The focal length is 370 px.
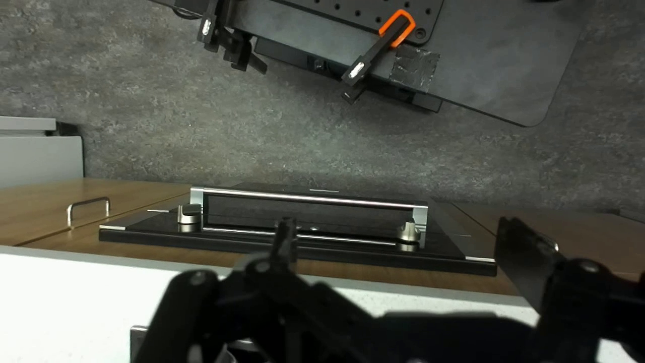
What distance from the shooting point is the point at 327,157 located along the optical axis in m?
1.249

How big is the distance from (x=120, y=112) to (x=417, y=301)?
130.6cm

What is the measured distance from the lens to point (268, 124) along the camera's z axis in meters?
1.262

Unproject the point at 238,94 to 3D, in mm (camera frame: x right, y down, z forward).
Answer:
(-291, -299, 1261)

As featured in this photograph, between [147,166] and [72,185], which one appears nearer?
[72,185]

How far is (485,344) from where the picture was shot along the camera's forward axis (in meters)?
0.086

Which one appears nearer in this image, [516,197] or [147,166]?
[516,197]

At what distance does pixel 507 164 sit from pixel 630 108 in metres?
0.380

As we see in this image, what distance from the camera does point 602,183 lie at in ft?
3.767

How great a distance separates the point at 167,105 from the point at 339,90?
60.5 cm

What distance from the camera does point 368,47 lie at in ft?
1.424

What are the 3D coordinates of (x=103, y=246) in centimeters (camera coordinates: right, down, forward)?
(-32.4, 9.4, 54.2)

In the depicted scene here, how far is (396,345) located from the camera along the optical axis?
75 millimetres

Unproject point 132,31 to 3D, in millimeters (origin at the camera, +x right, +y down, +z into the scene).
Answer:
(-658, -519, 1270)

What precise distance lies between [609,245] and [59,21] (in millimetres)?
1727

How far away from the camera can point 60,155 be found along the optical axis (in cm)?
128.6

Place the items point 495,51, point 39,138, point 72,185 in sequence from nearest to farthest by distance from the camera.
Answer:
point 495,51 < point 72,185 < point 39,138

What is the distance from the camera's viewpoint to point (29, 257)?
43.1 centimetres

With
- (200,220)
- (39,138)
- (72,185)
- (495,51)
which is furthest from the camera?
(39,138)

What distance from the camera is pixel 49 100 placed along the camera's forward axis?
1.344 metres

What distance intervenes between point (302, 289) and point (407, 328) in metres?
0.028

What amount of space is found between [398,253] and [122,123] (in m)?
1.198
